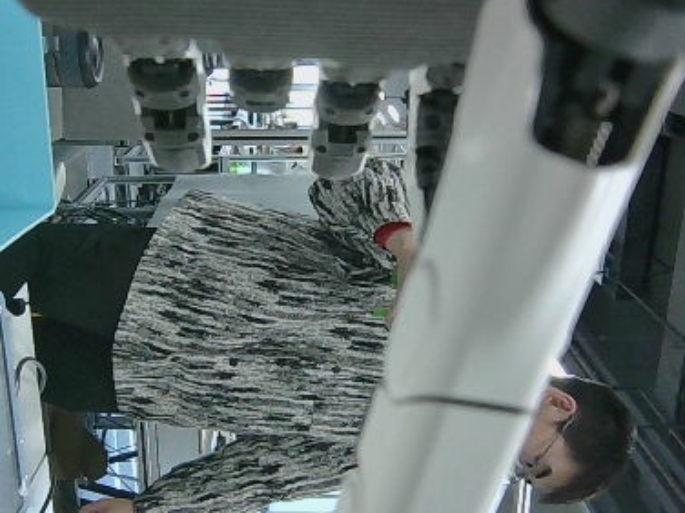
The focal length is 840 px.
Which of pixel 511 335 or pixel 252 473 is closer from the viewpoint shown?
pixel 511 335

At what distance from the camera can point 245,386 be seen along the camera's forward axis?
1.479 m

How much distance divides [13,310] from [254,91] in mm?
986

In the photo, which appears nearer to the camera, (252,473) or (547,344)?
(547,344)

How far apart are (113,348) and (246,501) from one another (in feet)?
1.245

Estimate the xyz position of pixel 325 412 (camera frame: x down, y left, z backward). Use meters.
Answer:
(0.278, 0.031, -1.504)

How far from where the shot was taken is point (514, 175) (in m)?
0.094

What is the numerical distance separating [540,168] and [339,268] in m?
1.417

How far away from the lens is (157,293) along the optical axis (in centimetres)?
144.2

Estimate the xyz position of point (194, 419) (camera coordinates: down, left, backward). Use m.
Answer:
(0.296, 0.269, -1.506)

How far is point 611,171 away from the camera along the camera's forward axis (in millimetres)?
93

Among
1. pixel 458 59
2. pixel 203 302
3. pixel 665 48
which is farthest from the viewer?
pixel 203 302

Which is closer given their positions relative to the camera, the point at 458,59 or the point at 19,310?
the point at 458,59

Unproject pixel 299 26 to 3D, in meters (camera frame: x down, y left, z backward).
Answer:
(-0.027, 0.005, -0.098)

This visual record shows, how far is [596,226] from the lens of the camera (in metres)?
0.100

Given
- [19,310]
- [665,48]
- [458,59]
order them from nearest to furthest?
[665,48]
[458,59]
[19,310]

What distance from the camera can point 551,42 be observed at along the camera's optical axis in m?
0.084

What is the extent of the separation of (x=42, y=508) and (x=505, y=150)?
3.919ft

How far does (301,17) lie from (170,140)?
10.3 centimetres

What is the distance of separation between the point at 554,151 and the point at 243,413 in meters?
1.450

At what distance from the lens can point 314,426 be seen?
1511mm

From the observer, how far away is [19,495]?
102.9 cm

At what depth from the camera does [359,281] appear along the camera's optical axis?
1501 millimetres
